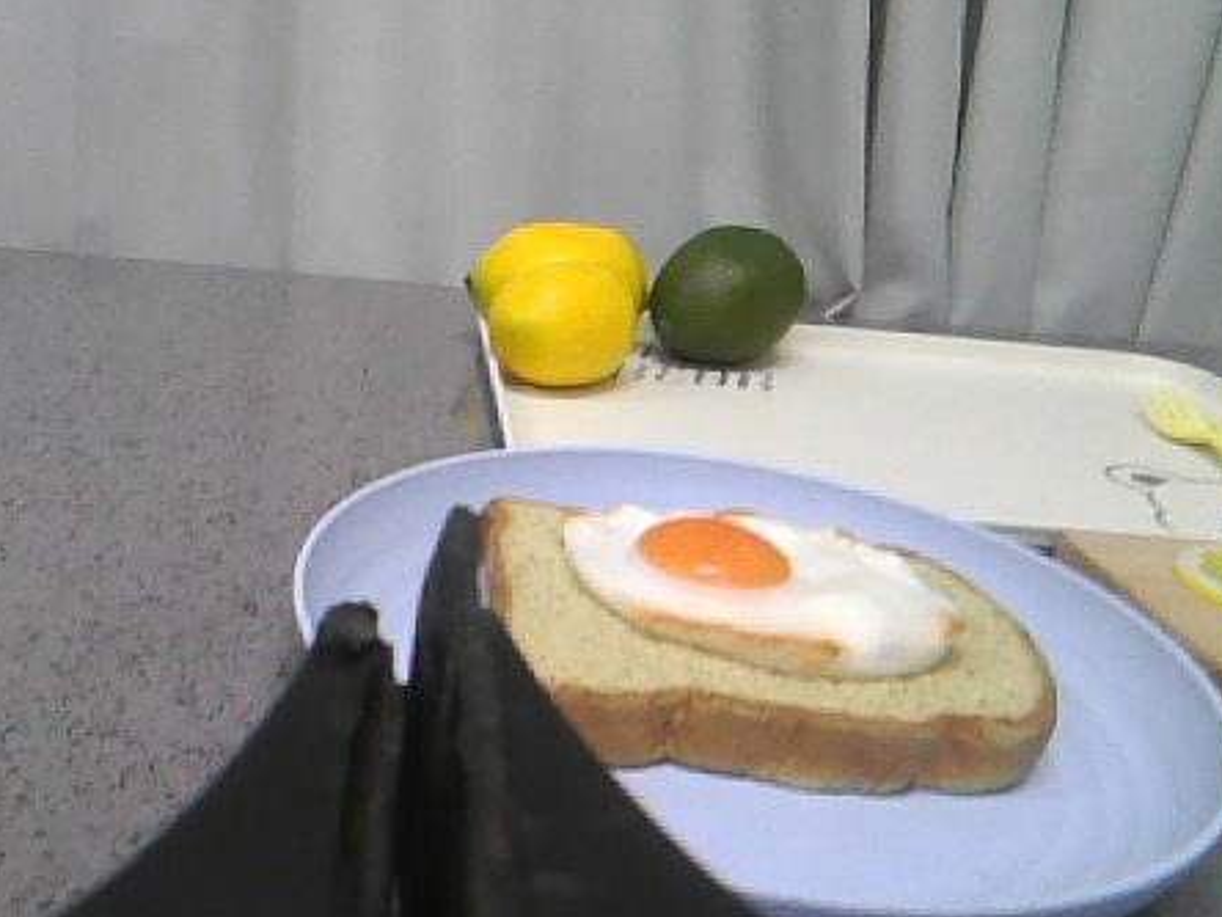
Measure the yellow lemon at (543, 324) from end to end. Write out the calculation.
Physical span ≈ 6.7 cm
Edge pixels: (488, 324), (637, 324)
Span in pixels = 637 - 488 = 149 px
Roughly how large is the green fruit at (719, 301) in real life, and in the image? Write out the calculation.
Physical span ≈ 7.5 cm
Edge pixels: (670, 351), (781, 240)
Span in pixels = √((781 - 670)² + (351 - 240)²) = 157 px
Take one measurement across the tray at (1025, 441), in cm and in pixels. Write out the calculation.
Physical span ≈ 31.4 cm
Edge pixels: (493, 396), (1217, 461)
Span in pixels = √((1217 - 493)² + (461 - 396)²) = 727 px
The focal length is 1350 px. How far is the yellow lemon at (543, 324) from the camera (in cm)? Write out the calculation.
Distance = focal length × physical span / span in pixels = 1350 × 6.7 / 149 = 60.7 cm
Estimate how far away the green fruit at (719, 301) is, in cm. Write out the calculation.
Distance = focal length × physical span / span in pixels = 1350 × 7.5 / 157 = 64.5 cm
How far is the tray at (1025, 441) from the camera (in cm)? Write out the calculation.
Distance = focal length × physical span / span in pixels = 1350 × 31.4 / 727 = 58.3 cm
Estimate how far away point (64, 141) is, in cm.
75.5
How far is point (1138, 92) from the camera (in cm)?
77.9
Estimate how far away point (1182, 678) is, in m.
0.335
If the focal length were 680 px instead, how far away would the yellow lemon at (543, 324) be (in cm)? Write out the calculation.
Distance = focal length × physical span / span in pixels = 680 × 6.7 / 149 = 30.6 cm
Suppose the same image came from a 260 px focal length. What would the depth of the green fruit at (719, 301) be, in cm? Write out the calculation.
Distance = focal length × physical span / span in pixels = 260 × 7.5 / 157 = 12.4 cm
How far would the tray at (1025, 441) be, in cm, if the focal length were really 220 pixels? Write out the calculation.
Distance = focal length × physical span / span in pixels = 220 × 31.4 / 727 = 9.5 cm
